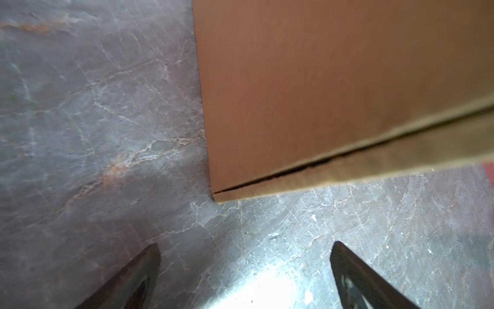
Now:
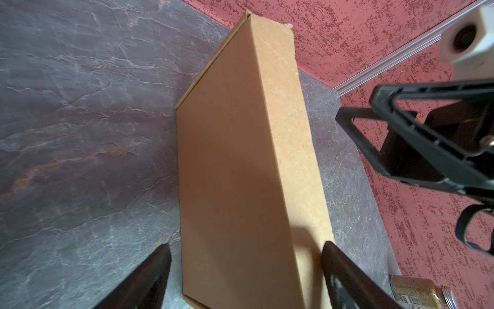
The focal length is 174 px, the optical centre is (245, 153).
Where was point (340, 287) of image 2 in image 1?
on the gripper
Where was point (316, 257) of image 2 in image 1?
moved
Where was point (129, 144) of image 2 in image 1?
[60, 20]
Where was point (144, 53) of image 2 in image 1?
out of view
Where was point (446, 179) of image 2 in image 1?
out of view
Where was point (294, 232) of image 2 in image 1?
moved
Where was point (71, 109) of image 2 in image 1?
out of view
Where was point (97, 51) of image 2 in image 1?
out of view
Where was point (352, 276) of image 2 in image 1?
on the gripper
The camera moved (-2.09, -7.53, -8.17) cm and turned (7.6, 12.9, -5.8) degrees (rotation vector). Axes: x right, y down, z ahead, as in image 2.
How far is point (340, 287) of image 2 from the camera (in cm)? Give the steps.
Match in image 1: it moves with the camera, so can't triangulate
Depth ≈ 7.8 cm
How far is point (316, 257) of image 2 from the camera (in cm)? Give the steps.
Match in image 1: it moved, so can't triangulate
Depth ≈ 9.5 cm
